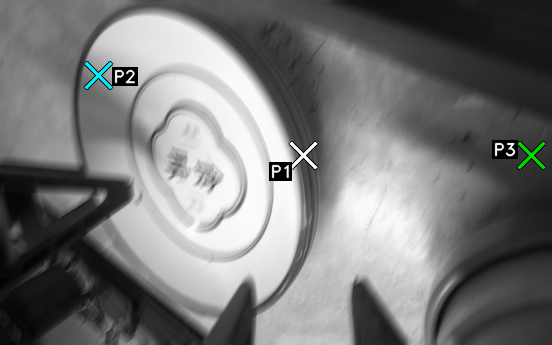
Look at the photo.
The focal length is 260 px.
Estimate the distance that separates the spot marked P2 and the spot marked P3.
10.3 in

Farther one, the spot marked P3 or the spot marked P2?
The spot marked P2

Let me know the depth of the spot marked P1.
5.3 in

